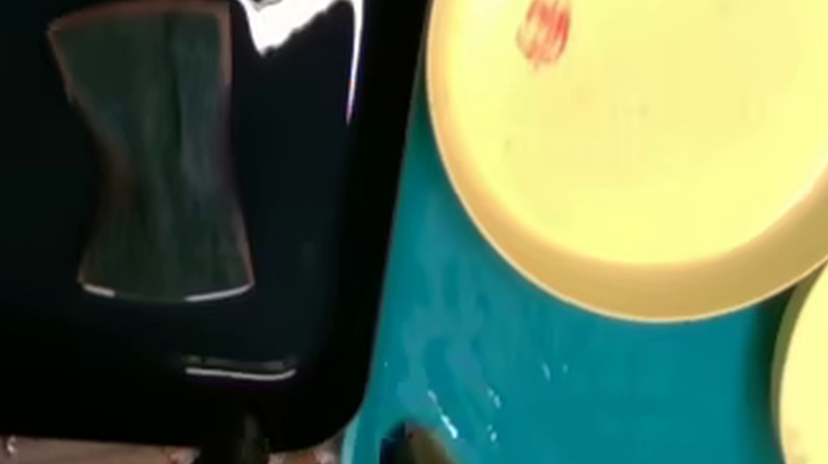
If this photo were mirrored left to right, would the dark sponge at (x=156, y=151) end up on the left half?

No.

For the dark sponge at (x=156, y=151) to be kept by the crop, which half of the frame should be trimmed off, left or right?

Right.

